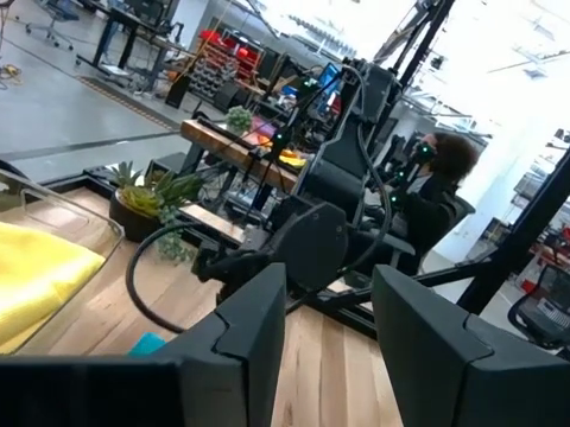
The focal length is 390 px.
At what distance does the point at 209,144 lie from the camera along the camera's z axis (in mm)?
1751

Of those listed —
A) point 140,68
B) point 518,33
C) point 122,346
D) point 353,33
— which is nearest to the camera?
point 122,346

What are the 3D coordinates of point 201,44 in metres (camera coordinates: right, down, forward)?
(-1.129, -2.292, 5.258)

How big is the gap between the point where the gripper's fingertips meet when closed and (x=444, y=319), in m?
0.041

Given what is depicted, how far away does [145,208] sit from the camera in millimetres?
624

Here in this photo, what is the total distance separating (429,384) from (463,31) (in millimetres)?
5616

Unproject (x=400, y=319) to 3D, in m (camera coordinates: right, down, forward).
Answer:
(0.025, 0.023, 0.081)

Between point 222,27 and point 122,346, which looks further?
point 222,27

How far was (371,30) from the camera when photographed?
194.33 inches

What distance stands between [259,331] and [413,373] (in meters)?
0.033

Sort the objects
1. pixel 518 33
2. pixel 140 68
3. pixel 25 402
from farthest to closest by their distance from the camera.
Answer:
pixel 140 68 → pixel 518 33 → pixel 25 402

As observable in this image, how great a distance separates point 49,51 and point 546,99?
6475mm

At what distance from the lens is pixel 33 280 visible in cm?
34.1

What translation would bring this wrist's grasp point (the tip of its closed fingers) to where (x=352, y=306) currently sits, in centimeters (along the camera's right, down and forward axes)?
(11.8, 16.4, 64.4)

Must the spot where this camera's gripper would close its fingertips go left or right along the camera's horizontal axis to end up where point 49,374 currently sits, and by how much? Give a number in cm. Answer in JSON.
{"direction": "left", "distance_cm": 3.6}

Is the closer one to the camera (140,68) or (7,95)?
(7,95)

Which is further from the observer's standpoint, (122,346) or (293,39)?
(293,39)

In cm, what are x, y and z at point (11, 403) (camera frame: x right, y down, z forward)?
(-2.5, 1.7, 3.6)

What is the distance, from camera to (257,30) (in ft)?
17.218

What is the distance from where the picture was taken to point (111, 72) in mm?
5511

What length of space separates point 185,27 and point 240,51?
90.2cm

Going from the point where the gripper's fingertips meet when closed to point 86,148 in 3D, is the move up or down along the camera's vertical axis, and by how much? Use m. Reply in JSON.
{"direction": "up", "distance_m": 0.560}

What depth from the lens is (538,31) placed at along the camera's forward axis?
14.036 ft

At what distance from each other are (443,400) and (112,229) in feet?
2.067

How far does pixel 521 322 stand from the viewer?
346.5cm

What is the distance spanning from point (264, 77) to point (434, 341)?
531.0 centimetres

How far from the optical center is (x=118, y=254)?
589 mm
